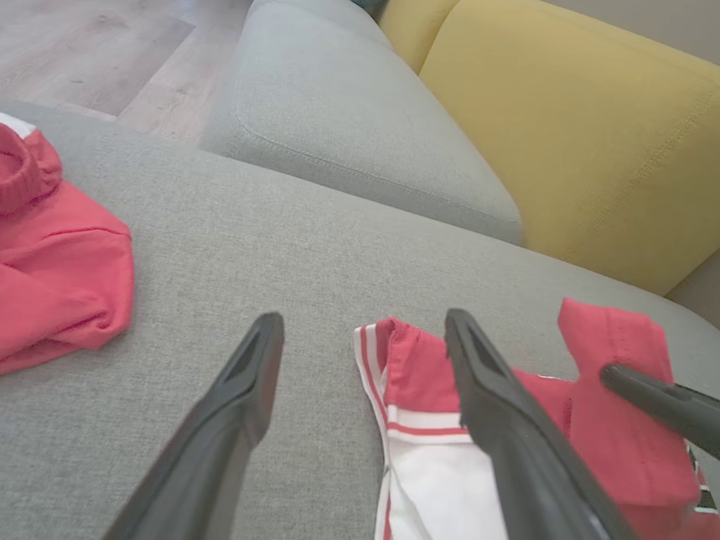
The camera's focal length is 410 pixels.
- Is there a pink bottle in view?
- No
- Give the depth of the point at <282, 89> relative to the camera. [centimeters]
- About 68 cm
